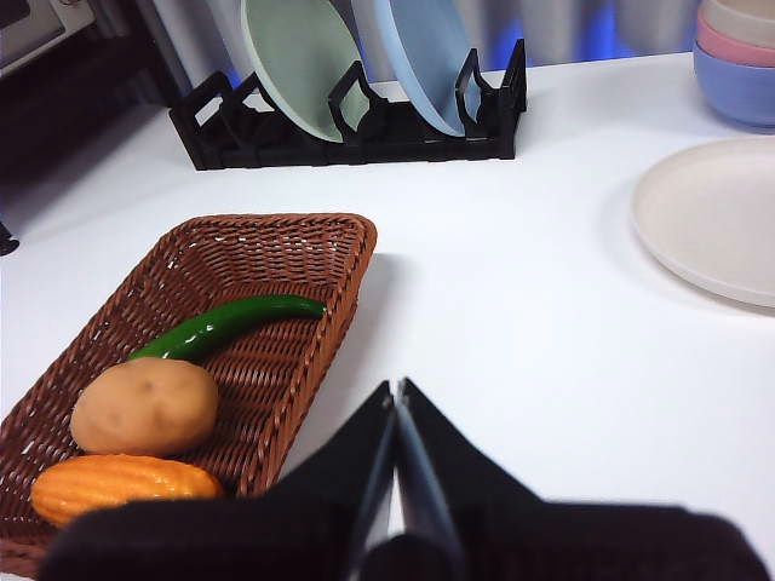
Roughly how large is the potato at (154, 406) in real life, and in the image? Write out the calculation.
True span ≈ 8.3 cm
Endpoints: (76, 403), (215, 409)
Span in pixels = √((215 - 76)² + (409 - 403)²) = 139 px
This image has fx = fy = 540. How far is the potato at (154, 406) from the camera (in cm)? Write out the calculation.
Depth = focal length · true span / span in pixels = 540 · 8.3 / 139 = 32.2 cm
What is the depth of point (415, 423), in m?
0.104
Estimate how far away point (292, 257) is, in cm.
46.0
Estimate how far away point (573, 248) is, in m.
0.456
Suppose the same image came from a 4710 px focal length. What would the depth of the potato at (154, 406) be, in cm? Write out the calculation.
Depth = focal length · true span / span in pixels = 4710 · 8.3 / 139 = 281.2 cm
